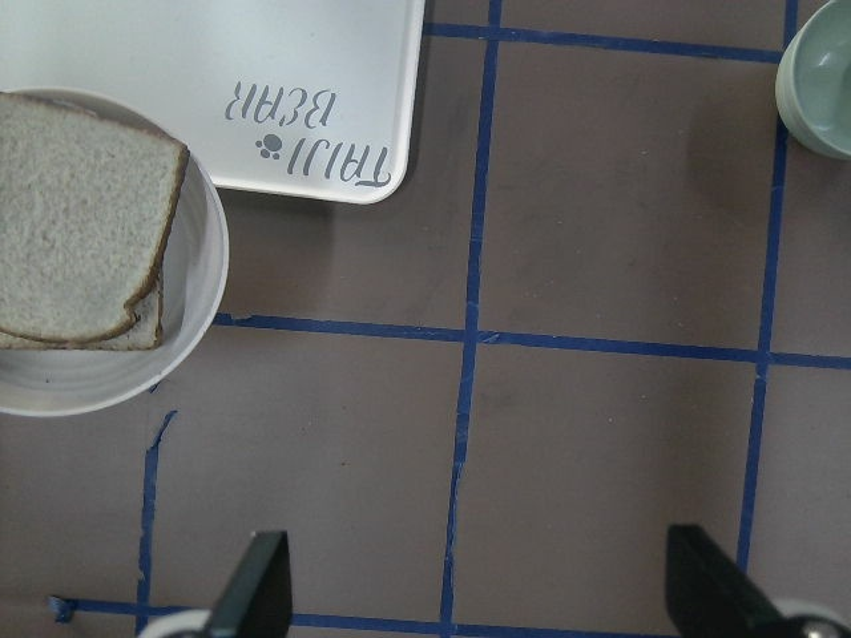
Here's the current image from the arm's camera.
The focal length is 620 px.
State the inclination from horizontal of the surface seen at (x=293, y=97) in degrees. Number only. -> 0
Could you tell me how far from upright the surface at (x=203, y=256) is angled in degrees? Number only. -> 57
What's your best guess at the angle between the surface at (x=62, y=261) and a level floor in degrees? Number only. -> 4
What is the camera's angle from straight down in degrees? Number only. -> 2
